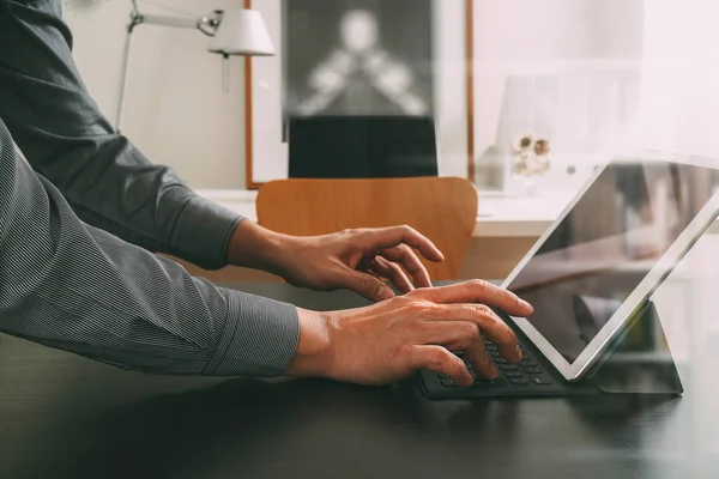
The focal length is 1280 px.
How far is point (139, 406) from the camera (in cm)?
107.3
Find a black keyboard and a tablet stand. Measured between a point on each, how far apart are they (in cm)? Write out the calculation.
Black keyboard: at (506, 370), depth: about 115.9 cm
Tablet stand: at (639, 359), depth: about 115.6 cm
Difference in the image plane: about 12.0 cm
Depth difference = 115.9 - 115.6 = 0.3 cm
Total distance = sqrt(difference in the image plane^2 + depth difference^2) = sqrt(12.0^2 + 0.3^2) = 12.0 cm
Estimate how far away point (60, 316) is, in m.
1.037
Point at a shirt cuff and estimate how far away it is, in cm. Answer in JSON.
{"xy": [255, 338], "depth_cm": 111.7}
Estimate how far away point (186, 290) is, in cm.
110.7
